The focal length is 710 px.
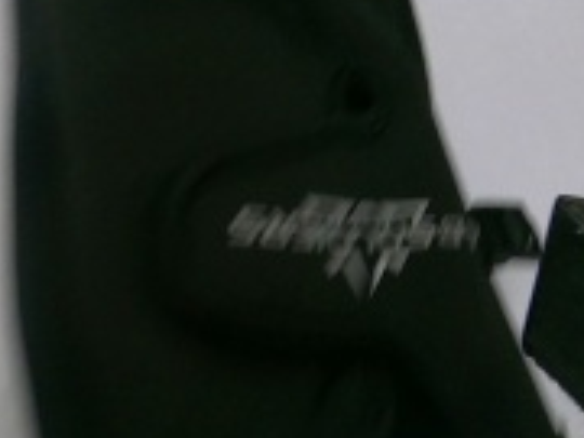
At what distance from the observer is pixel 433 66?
0.663 ft

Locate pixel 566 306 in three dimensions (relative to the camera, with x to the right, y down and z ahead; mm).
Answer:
(30, 10, 86)

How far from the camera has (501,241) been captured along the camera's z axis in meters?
0.178

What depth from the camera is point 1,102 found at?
0.166m

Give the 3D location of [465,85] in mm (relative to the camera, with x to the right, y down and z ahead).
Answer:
(45, -35, 202)

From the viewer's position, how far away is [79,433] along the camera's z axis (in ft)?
0.430

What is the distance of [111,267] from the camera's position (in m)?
0.135

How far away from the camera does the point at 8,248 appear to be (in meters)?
0.150

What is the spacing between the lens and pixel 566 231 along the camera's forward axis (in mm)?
86

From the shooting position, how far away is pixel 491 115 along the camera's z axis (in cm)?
20.0

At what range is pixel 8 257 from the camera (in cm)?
14.9

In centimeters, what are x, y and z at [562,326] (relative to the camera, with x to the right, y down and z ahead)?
(3.0, 1.2, 8.7)

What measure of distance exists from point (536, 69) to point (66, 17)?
128 mm
